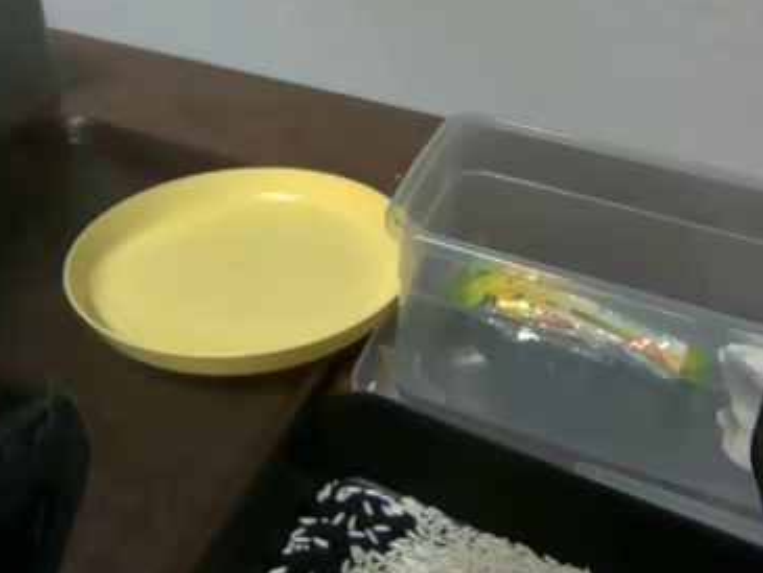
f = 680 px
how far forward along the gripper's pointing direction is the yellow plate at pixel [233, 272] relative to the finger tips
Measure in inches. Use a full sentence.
The axial distance from the jaws to the yellow plate at pixel [233, 272] is 10.3 in.
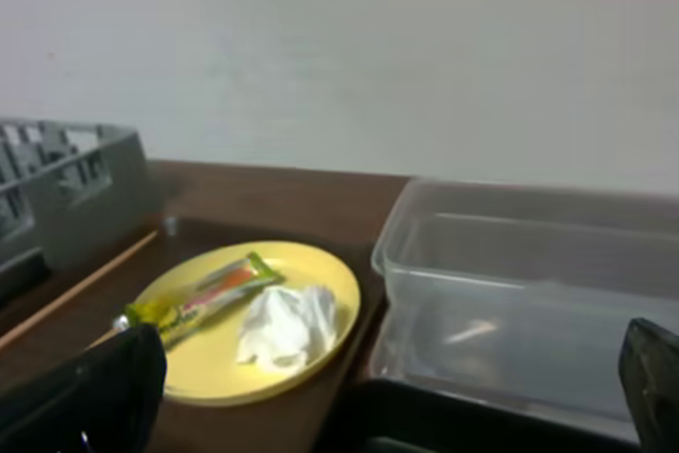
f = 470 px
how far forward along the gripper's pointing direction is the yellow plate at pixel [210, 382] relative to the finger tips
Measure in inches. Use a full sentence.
The axial distance from the jaws to the yellow plate at pixel [210, 382] is 6.7 in.
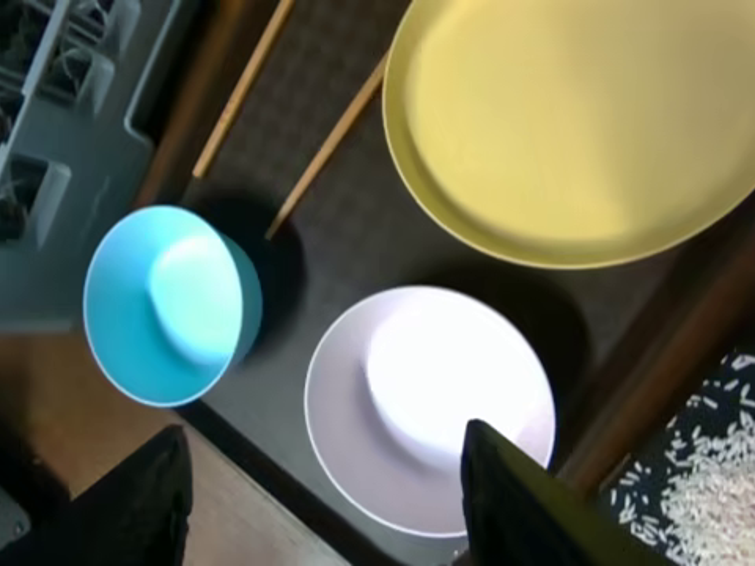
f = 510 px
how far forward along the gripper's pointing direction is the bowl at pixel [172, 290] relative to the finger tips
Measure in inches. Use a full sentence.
The axial distance from the jaws to the bowl at pixel [172, 290] is 9.7 in.
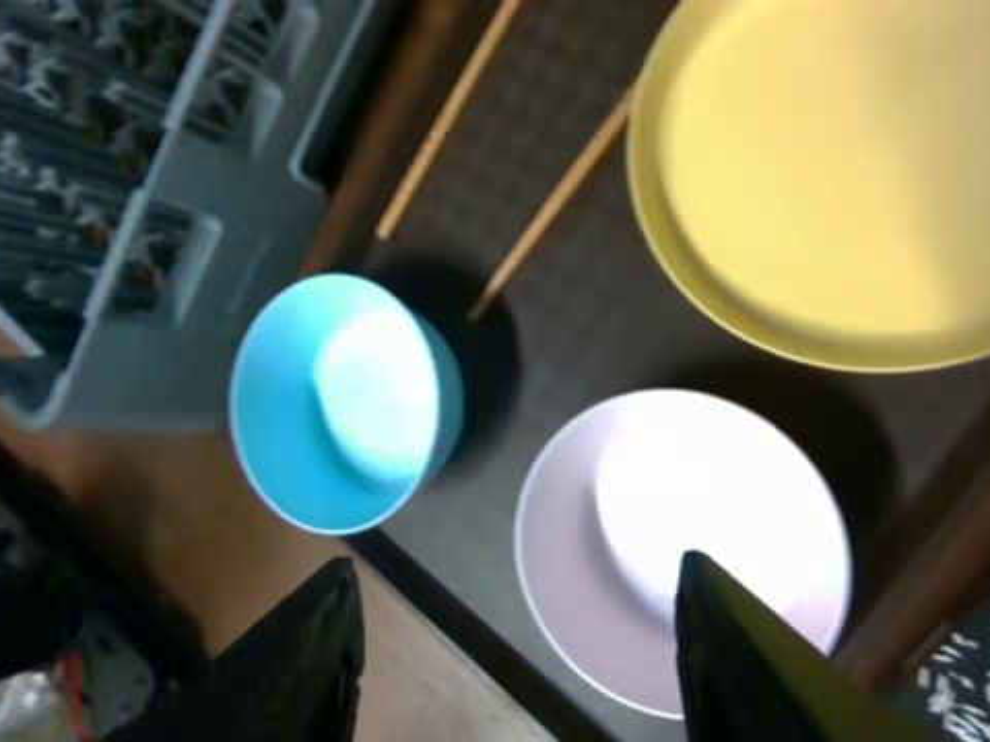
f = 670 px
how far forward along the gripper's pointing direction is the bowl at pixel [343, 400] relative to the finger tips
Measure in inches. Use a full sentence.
The axial distance from the jaws to the bowl at pixel [343, 400] is 9.7 in.
